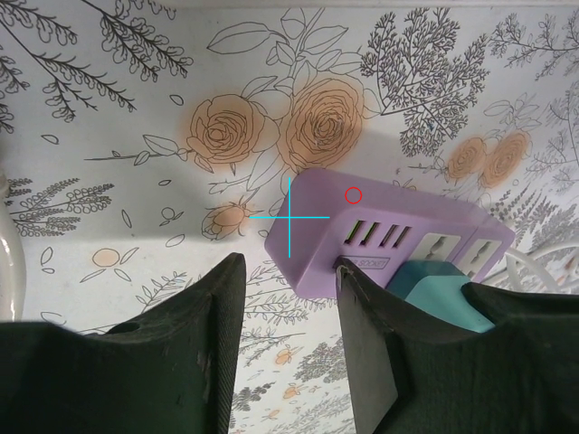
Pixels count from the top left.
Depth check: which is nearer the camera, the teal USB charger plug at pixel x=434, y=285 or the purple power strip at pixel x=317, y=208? the purple power strip
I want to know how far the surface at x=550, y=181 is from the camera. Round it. 0.28 m
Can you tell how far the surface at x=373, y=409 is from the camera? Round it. 0.08 m
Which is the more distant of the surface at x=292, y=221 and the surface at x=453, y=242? the surface at x=453, y=242
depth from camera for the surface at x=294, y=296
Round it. 0.20 m
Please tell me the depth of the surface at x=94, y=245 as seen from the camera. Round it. 0.13 m
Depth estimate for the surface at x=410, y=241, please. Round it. 0.16 m
